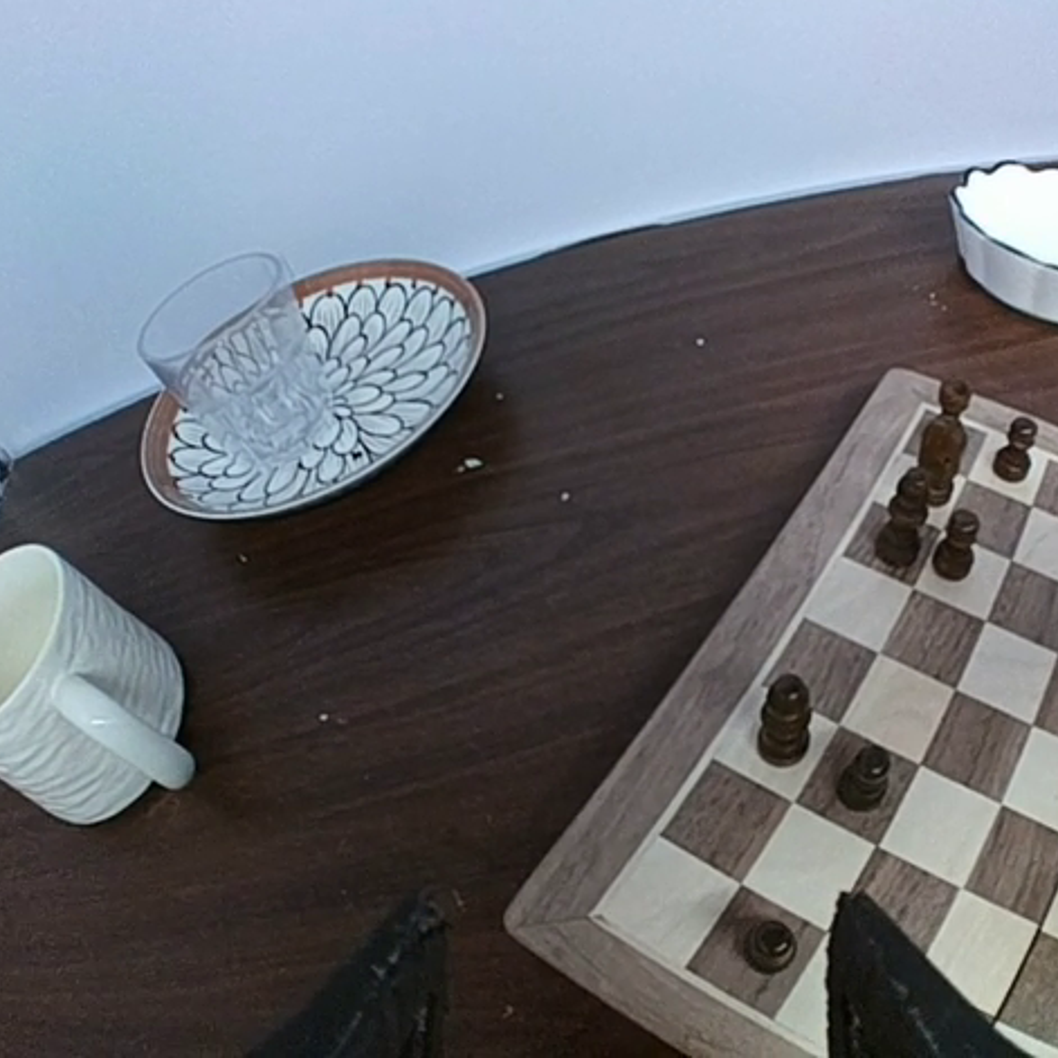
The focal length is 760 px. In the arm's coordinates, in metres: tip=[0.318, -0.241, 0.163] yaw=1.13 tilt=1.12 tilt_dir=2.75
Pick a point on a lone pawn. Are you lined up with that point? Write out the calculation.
Lone pawn: pixel (769, 946)
Spot straight below the gripper: (685, 1002)
Offset right in the image ≈ 0.024 m
Offset up in the image ≈ 0.014 m
Image right, in the arm's axes = (cos(yaw), sin(yaw)) = (cos(1.13), sin(1.13)) = (0.427, 0.904)
Image up, in the arm's axes = (-sin(yaw), cos(yaw)) = (-0.904, 0.427)
Move = offset right × image right + offset up × image up = 0.024 × (0.427, 0.904) + 0.014 × (-0.904, 0.427) = (-0.002, 0.028) m
New position = tip + move = (0.318, -0.241) + (-0.002, 0.028) = (0.316, -0.213) m
Length of the move = √((-0.002)² + 0.028²) = 0.028 m
Lined up (within 0.02 m)? 0.028 ≥ 0.02, so no
